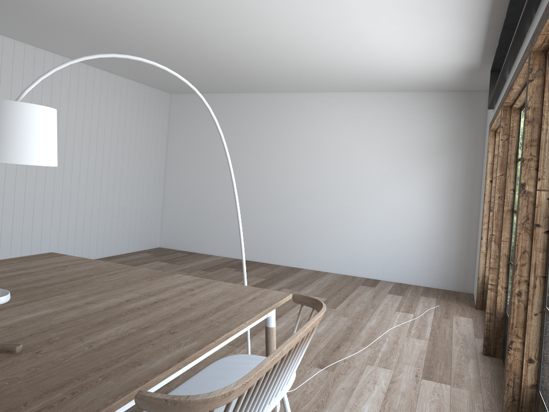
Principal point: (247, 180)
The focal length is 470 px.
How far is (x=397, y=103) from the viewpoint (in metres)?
7.10

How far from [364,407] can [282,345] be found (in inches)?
66.0

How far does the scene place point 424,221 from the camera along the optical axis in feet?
22.7

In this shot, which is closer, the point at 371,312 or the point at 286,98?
the point at 371,312

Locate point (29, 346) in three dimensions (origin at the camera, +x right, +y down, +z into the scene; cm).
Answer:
(-77, 59, 167)

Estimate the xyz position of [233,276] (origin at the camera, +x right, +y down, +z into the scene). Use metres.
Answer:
(-0.19, 1.35, 6.69)

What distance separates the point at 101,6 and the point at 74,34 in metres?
1.15

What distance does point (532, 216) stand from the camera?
2483 mm

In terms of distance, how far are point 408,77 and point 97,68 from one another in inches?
172

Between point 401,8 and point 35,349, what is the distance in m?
3.55

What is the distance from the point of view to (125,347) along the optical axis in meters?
1.72

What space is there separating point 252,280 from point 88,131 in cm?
319

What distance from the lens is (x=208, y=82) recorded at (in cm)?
743

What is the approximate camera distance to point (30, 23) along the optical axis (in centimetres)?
495

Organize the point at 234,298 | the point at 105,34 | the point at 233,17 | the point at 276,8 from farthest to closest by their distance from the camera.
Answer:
the point at 105,34
the point at 233,17
the point at 276,8
the point at 234,298

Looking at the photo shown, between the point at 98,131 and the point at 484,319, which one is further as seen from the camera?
the point at 98,131

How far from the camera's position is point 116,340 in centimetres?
179

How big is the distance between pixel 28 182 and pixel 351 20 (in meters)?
4.34

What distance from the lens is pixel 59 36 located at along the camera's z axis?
539 cm

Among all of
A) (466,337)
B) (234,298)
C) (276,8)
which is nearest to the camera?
(234,298)

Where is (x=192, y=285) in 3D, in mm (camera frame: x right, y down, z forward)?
(-315, 611, 2756)

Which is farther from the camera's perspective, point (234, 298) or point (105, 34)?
point (105, 34)

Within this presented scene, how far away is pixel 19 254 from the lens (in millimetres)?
5927
